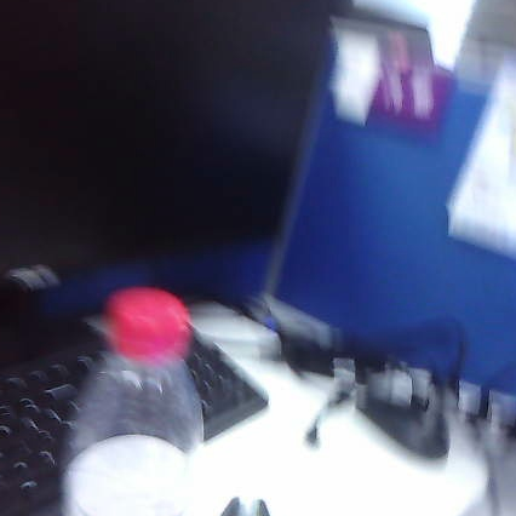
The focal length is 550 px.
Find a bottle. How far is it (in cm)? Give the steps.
Pixel: (136, 440)
Endpoints: (76, 426), (200, 443)
Size in pixels = sqrt((200 - 76)^2 + (443 - 426)^2) = 125 px
Real size ≈ 5.7 cm
Depth = focal length * real size / size in pixels = 550 * 5.7 / 125 = 25.1 cm
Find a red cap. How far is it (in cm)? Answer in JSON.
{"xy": [149, 322], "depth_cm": 23.7}
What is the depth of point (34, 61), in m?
0.361
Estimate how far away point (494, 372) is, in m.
0.752
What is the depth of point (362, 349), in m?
0.700
